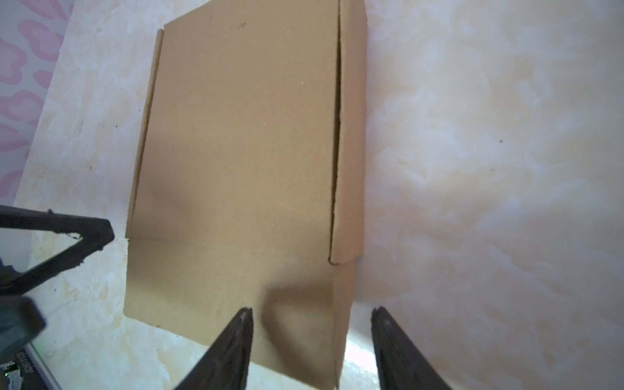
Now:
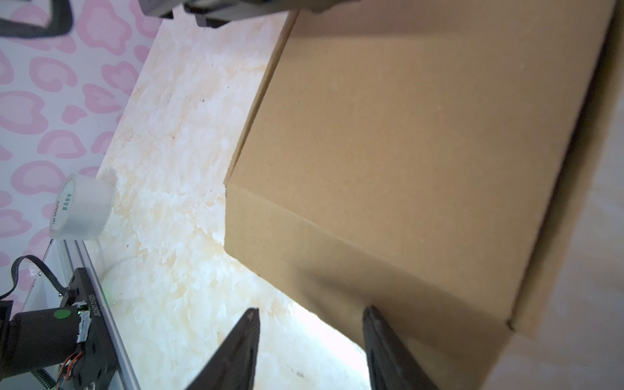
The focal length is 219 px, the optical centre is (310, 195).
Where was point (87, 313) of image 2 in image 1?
[16, 372]
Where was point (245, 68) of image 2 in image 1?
hidden
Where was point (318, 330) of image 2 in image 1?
hidden
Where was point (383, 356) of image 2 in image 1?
on the gripper
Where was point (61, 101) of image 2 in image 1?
out of view
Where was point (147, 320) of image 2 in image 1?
[86, 360]
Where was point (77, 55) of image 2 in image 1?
out of view
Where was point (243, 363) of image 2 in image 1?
on the gripper
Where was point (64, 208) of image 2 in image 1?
out of view
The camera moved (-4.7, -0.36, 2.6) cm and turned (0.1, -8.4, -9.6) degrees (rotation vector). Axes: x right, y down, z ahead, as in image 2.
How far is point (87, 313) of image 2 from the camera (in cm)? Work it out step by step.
In image 1: (16, 372)
Lens distortion: small, but non-square pixels can throw off triangulation
Depth: about 28.9 cm
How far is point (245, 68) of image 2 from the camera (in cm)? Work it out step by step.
In image 1: hidden, so can't triangulate
Depth: about 25.0 cm
